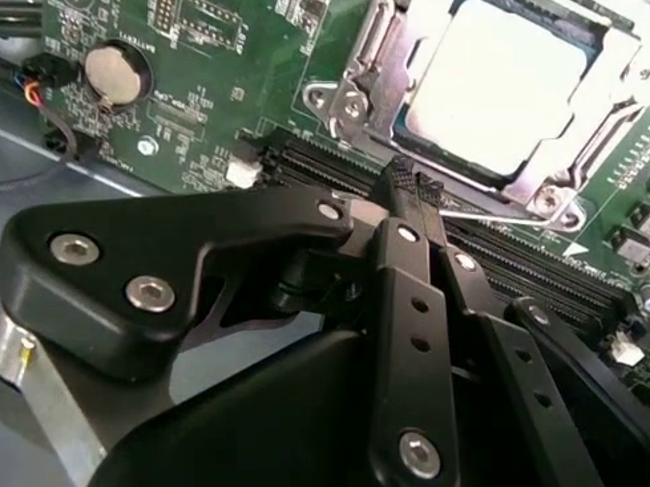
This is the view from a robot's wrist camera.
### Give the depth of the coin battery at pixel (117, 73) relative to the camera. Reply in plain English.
That's 179 mm.

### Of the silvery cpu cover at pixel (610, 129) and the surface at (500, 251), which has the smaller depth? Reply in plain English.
The silvery cpu cover at pixel (610, 129) is closer.

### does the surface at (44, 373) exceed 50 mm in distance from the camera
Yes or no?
Yes.

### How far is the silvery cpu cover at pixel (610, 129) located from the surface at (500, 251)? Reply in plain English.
Somewhere around 56 mm.

